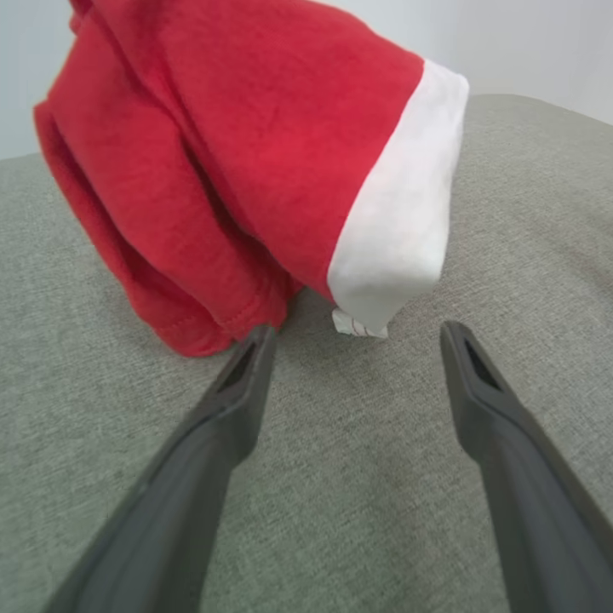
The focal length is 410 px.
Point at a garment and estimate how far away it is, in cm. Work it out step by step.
Pixel: (253, 133)
Opposite edges: (54, 177), (450, 177)
Span in pixels = 450 − 54 = 396 px
True span ≈ 11.2 cm
Depth = focal length × true span / span in pixels = 410 × 11.2 / 396 = 11.6 cm
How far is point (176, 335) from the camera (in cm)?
14.1
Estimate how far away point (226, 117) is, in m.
0.110
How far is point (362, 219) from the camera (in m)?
0.109
